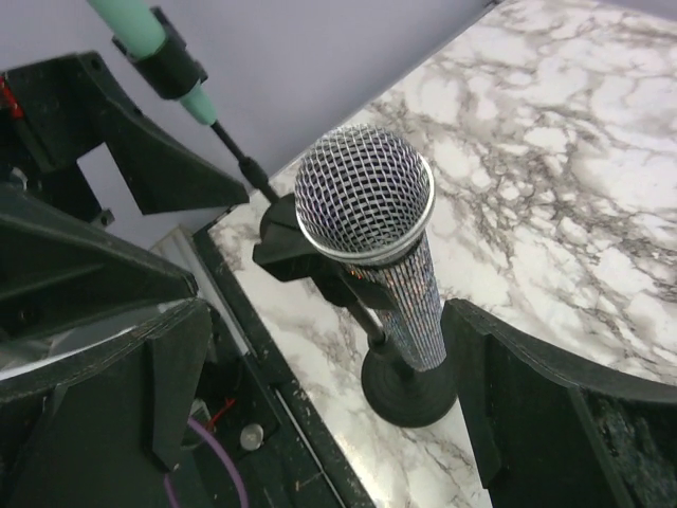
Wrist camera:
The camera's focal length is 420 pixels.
Which way — right or left — should the gripper move to line up with the stand at (407, 397)?
Answer: right
Judging by the image, which way, down or up, should the glittery silver microphone at (365, 185) go to reach the stand at (407, 397)?
Answer: down
if the gripper shifts left, is it moving toward the glittery silver microphone at (365, 185)?
Answer: no
